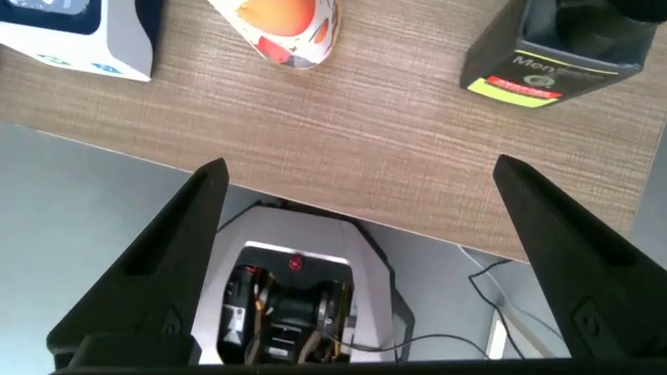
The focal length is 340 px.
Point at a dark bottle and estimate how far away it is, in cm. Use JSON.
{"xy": [551, 52], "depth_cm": 16.3}
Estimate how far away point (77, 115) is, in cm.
29.4
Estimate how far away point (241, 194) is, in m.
1.02
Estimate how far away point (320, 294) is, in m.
0.85
